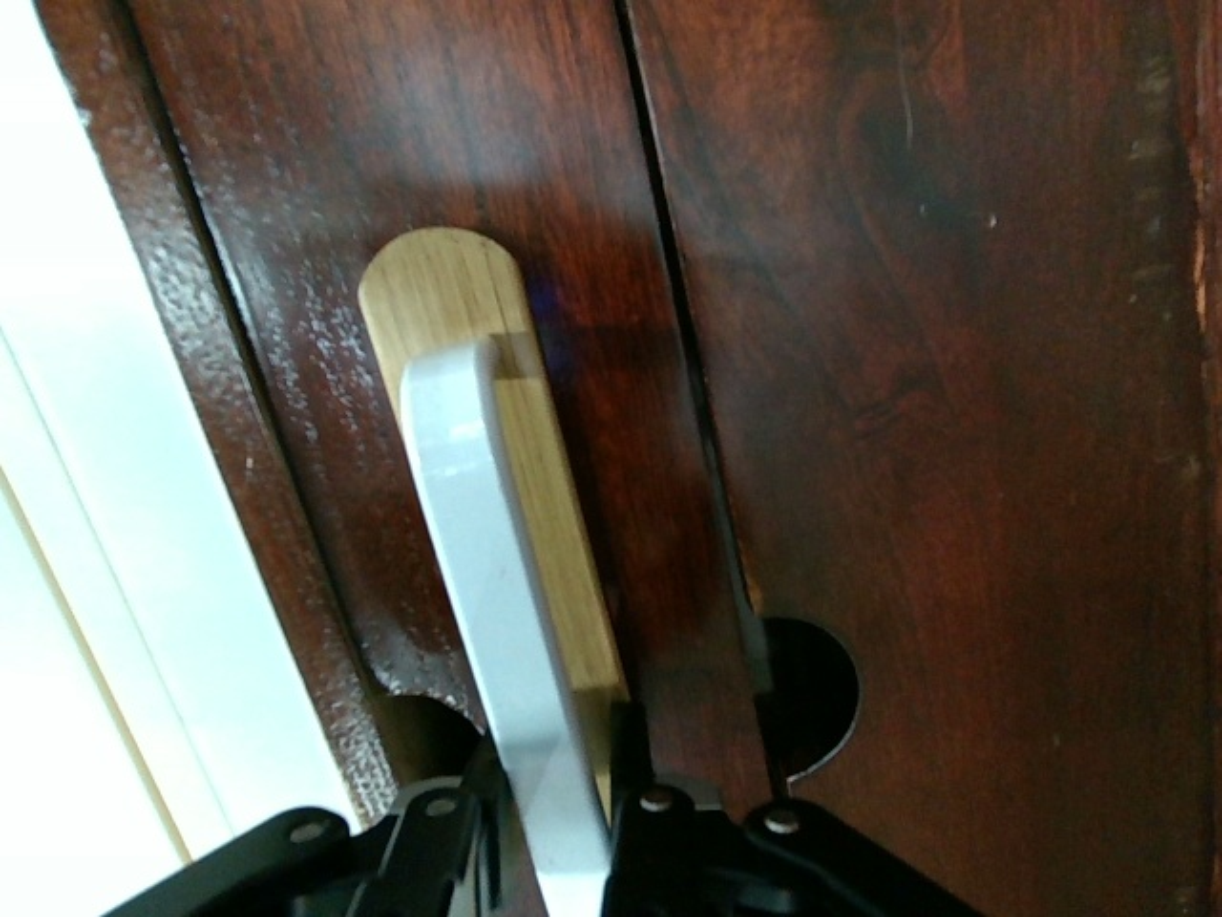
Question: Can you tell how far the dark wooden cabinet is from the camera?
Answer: approximately 14.1 cm

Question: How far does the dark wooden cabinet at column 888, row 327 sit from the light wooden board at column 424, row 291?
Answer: approximately 8.7 cm

